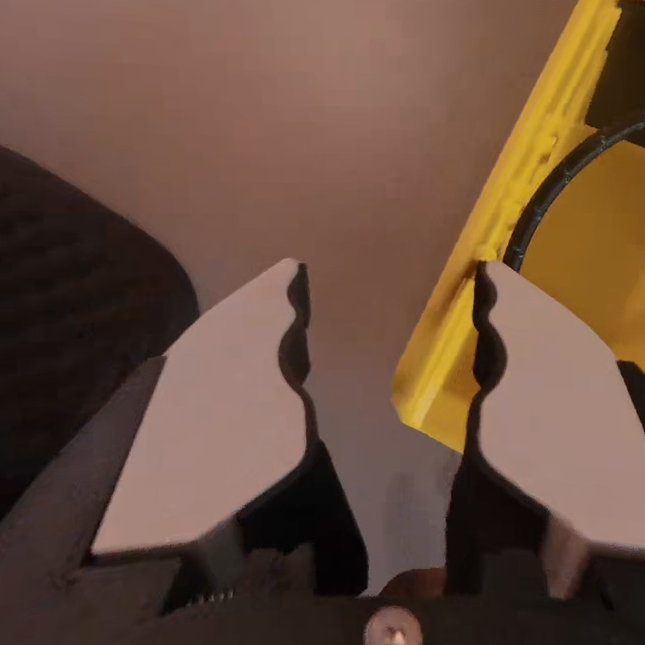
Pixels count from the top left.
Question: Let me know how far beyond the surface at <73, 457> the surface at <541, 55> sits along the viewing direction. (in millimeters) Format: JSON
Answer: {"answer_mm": 136}

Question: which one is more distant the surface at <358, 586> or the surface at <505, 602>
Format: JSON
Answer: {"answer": "surface at <358, 586>"}

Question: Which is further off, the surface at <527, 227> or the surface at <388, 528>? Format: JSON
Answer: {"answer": "surface at <388, 528>"}

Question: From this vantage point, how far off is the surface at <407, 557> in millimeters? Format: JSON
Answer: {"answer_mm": 212}

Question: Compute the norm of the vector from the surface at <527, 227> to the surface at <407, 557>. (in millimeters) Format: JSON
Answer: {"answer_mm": 148}

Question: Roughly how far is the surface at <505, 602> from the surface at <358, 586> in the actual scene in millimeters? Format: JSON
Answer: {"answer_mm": 183}

